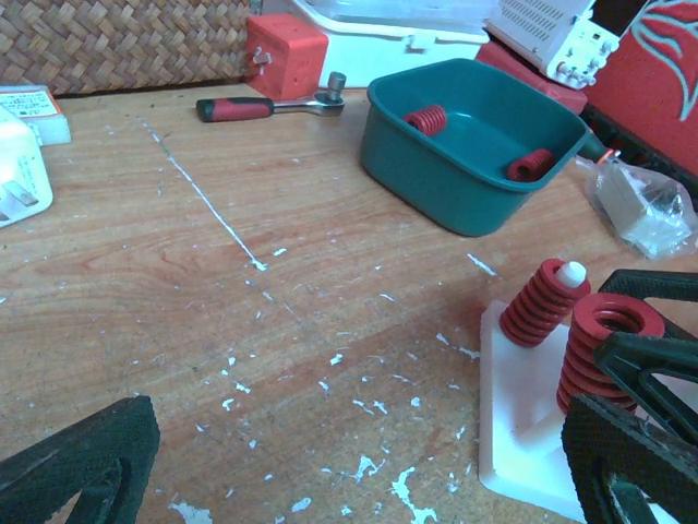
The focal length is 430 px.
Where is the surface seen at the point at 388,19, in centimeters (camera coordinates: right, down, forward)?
(3.4, -25.7, 43.8)

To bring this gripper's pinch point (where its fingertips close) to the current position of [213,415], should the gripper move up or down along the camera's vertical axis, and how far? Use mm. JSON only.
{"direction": "down", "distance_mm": 35}

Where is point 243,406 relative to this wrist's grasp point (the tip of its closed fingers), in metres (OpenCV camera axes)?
(-0.055, 0.034, 0.109)

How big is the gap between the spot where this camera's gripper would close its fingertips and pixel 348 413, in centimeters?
12.9

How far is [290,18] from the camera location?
1.355 feet

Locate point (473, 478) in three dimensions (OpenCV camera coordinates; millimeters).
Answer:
(59, 106, 212)

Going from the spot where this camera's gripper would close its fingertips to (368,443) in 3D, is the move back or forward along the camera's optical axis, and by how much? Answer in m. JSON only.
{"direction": "forward", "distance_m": 0.114}

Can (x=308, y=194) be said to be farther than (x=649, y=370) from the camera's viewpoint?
Yes

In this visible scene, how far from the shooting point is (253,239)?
282 mm

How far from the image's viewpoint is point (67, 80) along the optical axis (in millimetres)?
308

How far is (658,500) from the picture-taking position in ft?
0.22

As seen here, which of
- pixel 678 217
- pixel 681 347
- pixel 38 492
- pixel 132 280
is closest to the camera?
pixel 38 492

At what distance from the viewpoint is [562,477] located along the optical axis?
210 mm

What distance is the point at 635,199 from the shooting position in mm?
417

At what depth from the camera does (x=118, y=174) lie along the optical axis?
28.7cm

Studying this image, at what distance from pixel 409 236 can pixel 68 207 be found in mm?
230

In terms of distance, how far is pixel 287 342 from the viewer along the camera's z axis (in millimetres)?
236

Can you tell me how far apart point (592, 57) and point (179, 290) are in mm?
617

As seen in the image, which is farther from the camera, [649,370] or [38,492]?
[649,370]

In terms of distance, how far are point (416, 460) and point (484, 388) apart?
0.06 meters

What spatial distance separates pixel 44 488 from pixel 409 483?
171 mm

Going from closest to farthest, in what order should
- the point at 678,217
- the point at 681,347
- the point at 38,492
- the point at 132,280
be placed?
the point at 38,492
the point at 681,347
the point at 132,280
the point at 678,217

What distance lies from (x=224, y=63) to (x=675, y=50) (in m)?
0.60

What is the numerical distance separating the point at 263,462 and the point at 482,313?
0.570ft

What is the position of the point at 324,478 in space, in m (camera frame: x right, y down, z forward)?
(-0.015, 0.096, 0.193)

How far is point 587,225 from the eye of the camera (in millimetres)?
428

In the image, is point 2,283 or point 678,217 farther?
point 678,217
